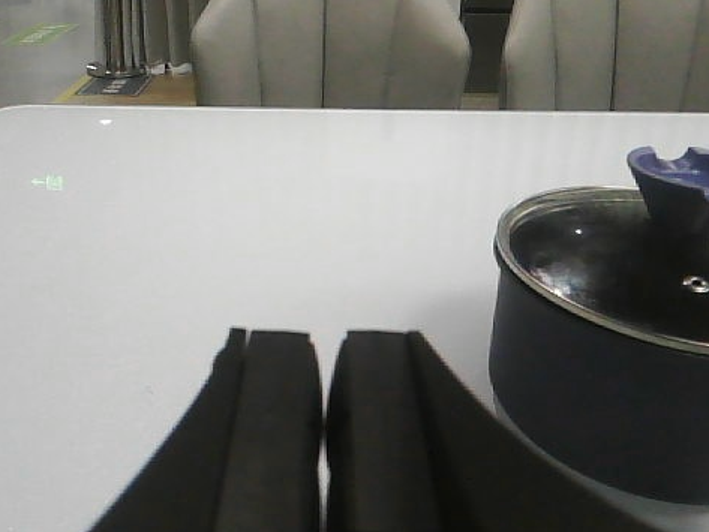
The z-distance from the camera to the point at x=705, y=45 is 1.256 m.
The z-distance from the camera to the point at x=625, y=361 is 0.322 m.
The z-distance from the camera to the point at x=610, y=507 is 0.077 m.
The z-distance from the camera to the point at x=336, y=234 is 0.579 m.
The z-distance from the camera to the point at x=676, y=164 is 0.362 m.
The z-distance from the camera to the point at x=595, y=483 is 0.363 m.
